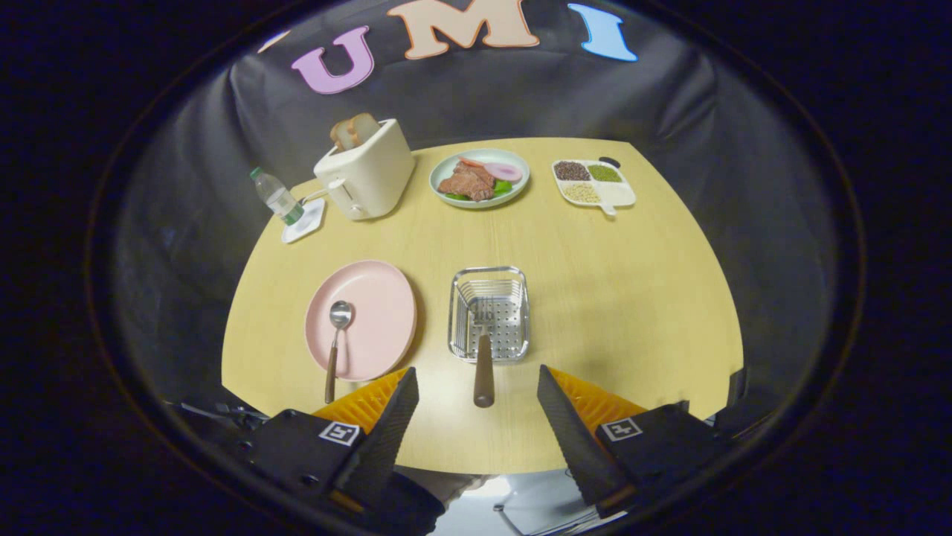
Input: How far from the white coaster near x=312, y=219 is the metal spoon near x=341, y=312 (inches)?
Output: 13.5 inches
